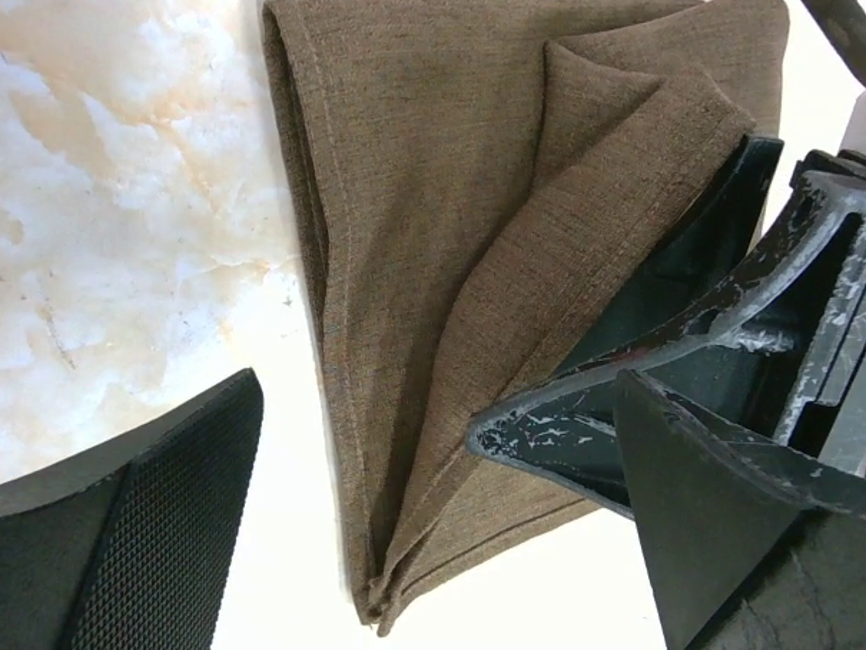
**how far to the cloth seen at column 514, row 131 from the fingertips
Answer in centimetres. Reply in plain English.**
It's 13.4 centimetres.

